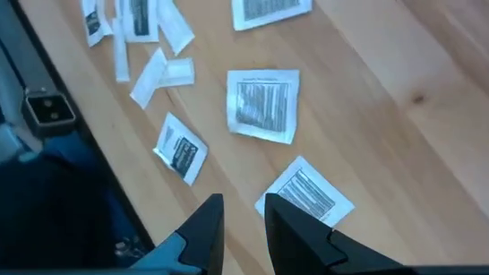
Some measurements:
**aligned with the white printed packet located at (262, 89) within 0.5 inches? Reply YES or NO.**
NO.

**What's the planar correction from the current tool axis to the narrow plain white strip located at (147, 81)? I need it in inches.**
Left by 3.3 inches, up by 1.0 inches.

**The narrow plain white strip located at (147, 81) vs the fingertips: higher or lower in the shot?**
Higher.

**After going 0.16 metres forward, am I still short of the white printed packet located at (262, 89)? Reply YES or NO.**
NO.

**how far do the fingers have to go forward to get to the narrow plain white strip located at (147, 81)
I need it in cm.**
~19.4 centimetres.

